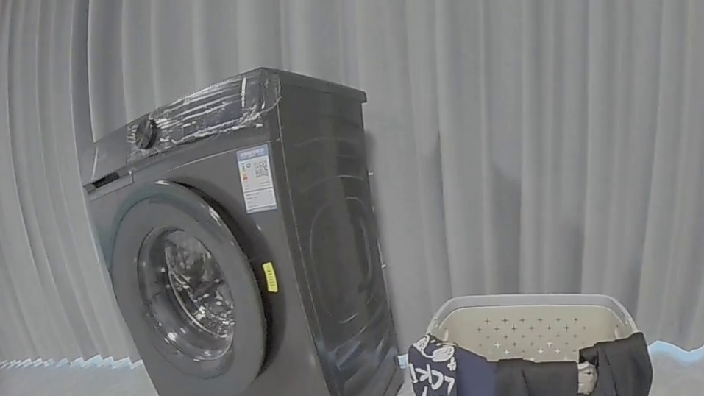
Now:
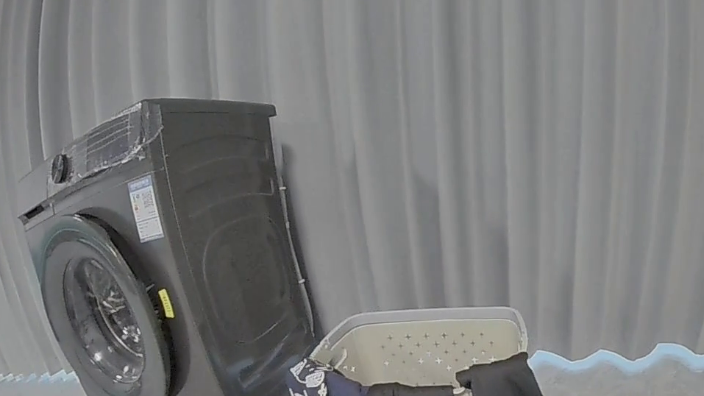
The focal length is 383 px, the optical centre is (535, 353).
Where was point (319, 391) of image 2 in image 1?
[448, 365]
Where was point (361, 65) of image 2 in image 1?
[448, 60]
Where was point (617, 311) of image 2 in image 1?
[676, 305]
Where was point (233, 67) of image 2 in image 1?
[311, 54]
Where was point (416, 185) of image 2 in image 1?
[495, 179]
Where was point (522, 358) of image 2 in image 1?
[640, 338]
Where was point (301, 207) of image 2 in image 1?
[381, 195]
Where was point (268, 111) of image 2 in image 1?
[360, 97]
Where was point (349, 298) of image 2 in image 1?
[420, 288]
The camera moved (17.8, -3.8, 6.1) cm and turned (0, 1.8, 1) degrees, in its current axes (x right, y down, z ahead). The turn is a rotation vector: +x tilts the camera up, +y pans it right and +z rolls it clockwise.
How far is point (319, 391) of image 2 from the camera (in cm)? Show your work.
Same point in image 1: (448, 365)
Lens distortion: too large to triangulate
Depth by eye ≈ 54.9 cm
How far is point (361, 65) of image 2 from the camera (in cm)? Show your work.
Same point in image 1: (448, 60)
Lens distortion: too large to triangulate
Depth by eye ≈ 80.2 cm
